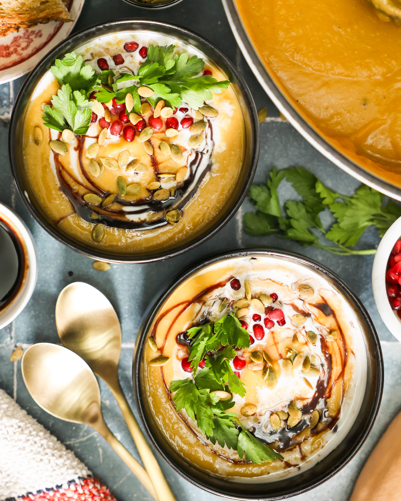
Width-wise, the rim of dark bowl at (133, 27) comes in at 15.5cm.
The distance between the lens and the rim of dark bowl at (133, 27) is 30.8cm.
